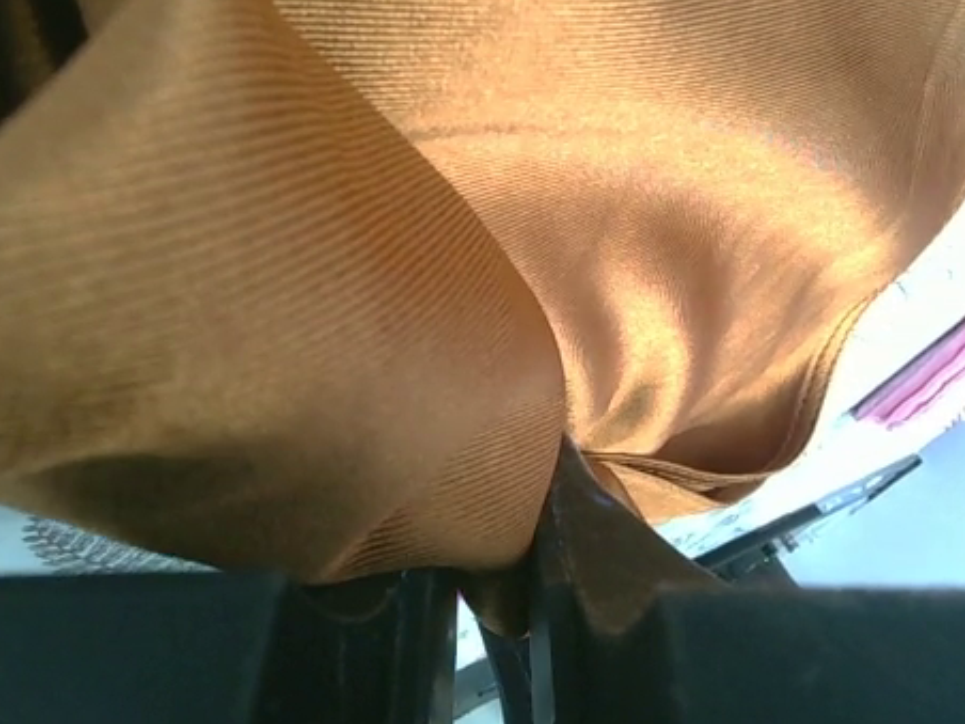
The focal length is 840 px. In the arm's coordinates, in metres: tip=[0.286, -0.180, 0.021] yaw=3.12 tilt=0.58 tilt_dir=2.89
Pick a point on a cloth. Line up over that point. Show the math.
Cloth: pixel (470, 133)
Spot straight below the gripper: (484, 411)
Error right in the picture ≈ 0.002 m
Error up in the picture ≈ 0.064 m
Picture right, in the arm's axes = (cos(yaw), sin(yaw)) = (cos(3.12), sin(3.12)) = (-1.000, 0.022)
Picture up, in the arm's axes = (-sin(yaw), cos(yaw)) = (-0.022, -1.000)
Move = error right × picture right + error up × picture up = 0.002 × (-1.000, 0.022) + 0.064 × (-0.022, -1.000) = (-0.003, -0.064) m
Target = tip + move = (0.286, -0.180) + (-0.003, -0.064) = (0.283, -0.244) m
Length of the move = √((-0.003)² + (-0.064)²) = 0.064 m
Lined up to begin with (within 0.02 m)? 0.064 ≥ 0.02, so no
